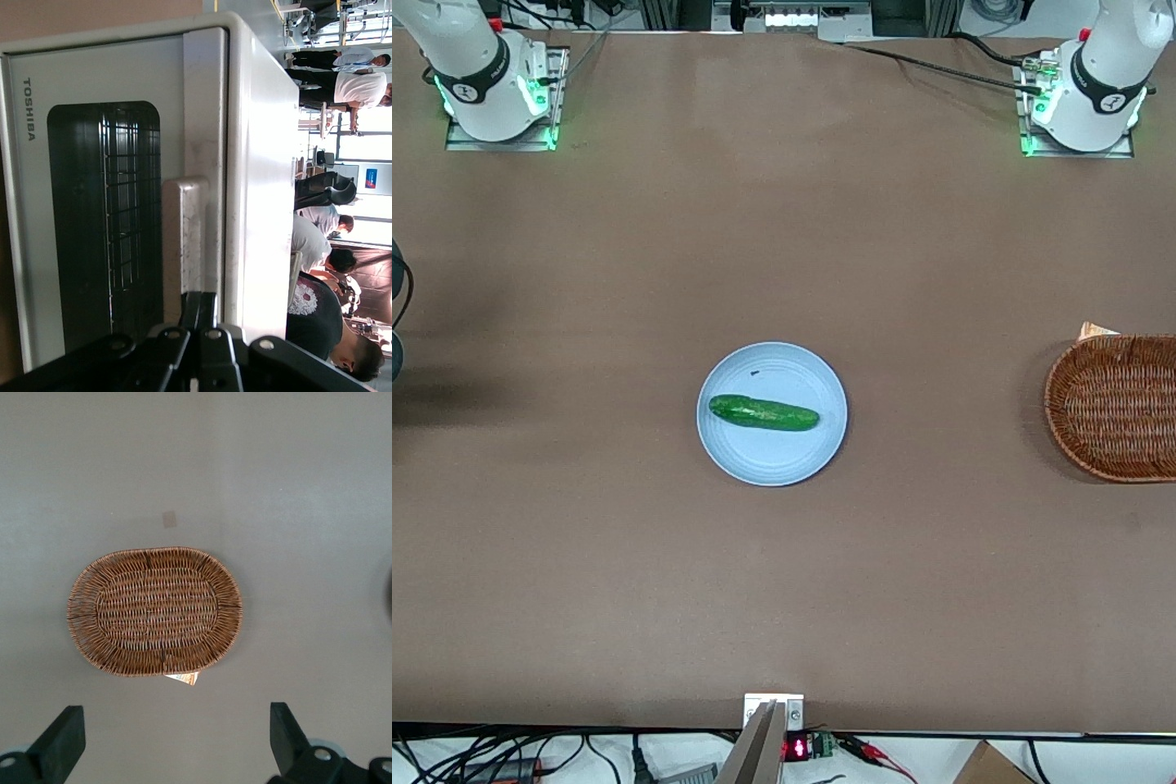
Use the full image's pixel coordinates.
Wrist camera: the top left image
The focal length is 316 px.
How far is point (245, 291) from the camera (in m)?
0.191
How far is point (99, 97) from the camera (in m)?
0.190
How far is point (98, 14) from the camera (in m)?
0.341
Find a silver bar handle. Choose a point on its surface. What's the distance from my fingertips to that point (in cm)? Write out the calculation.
Where the fingertips would meet: pixel (206, 304), depth ≈ 15.5 cm
Silver bar handle: pixel (185, 237), depth ≈ 15.5 cm
Forward = object depth - fingertip depth = 15.5 - 15.5 = 0.0 cm
Right of the fingertips ≈ -1.0 cm
Down from the fingertips ≈ -3.3 cm
Total distance = √(forward² + right² + down²) = √(0.0² + (-1.0)² + (-3.3)²) = 3.4 cm
